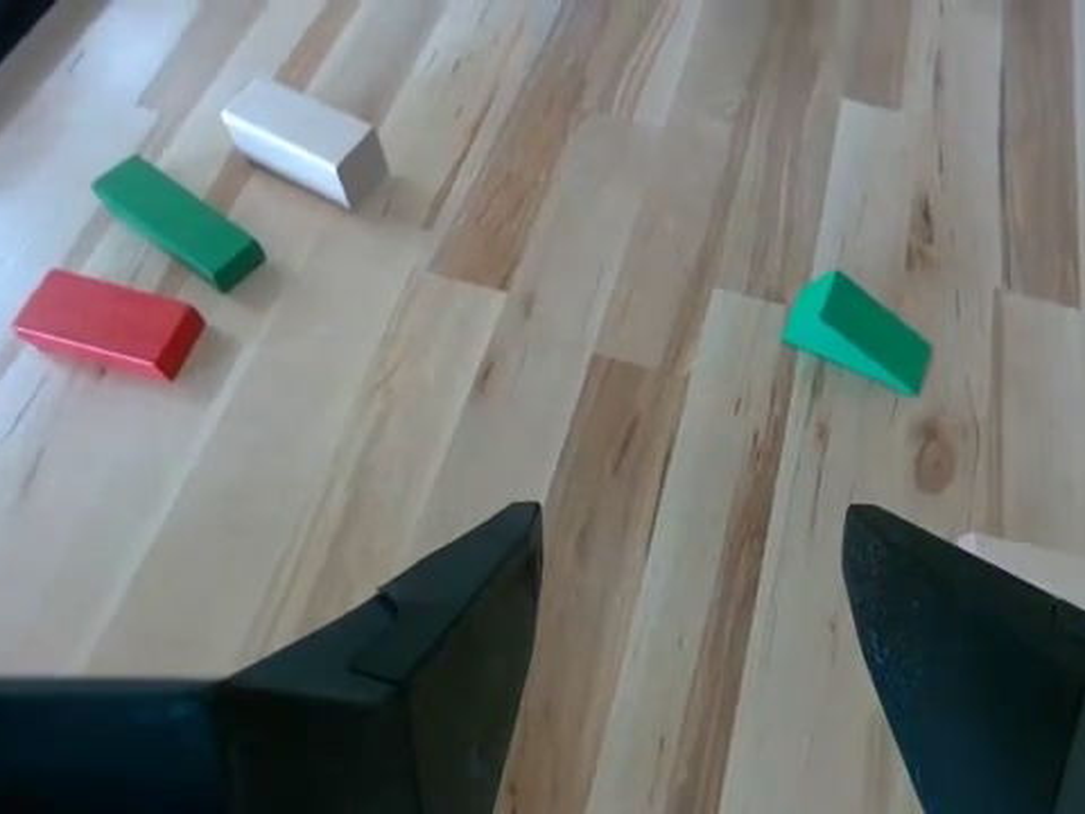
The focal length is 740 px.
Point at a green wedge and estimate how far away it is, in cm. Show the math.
Location: (855, 333)
Edges: (797, 300), (931, 361)
Apparent size = sqrt((931 - 797)^2 + (361 - 300)^2) = 147 px
Actual size ≈ 6.7 cm
Distance = focal length * actual size / apparent size = 740 * 6.7 / 147 = 33.7 cm
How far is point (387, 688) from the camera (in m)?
0.056
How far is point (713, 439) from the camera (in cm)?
30.8
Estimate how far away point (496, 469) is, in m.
0.294
